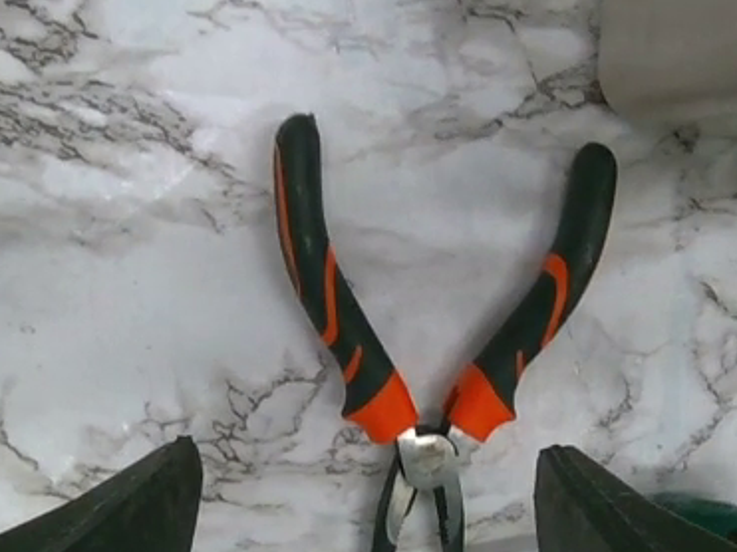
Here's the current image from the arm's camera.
lateral move to align with the orange pliers at pixel (x=428, y=431): Right 0.014 metres
